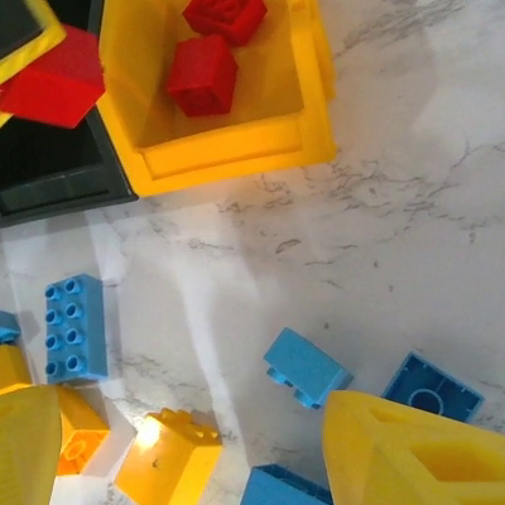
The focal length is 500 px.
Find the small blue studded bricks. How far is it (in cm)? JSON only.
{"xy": [73, 327], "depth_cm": 30.3}
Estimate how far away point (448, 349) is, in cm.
22.5
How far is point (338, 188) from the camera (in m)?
0.277
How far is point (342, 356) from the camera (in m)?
0.245
